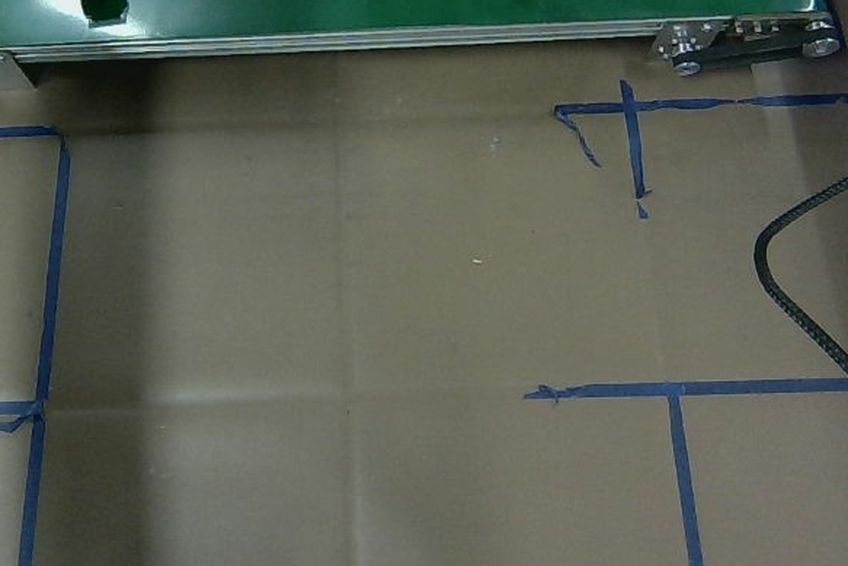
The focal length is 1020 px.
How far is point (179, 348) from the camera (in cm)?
80.8
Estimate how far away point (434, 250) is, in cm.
82.9
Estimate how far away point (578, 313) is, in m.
0.804
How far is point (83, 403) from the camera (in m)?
0.797
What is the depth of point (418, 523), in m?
0.743
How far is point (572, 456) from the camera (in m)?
0.762
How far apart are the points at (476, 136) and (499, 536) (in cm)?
32.0
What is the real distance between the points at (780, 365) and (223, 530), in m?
0.440
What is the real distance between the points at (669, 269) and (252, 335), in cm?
33.8
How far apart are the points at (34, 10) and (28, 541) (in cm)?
42.4
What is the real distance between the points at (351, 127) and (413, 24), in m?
0.105
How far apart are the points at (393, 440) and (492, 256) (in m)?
0.167
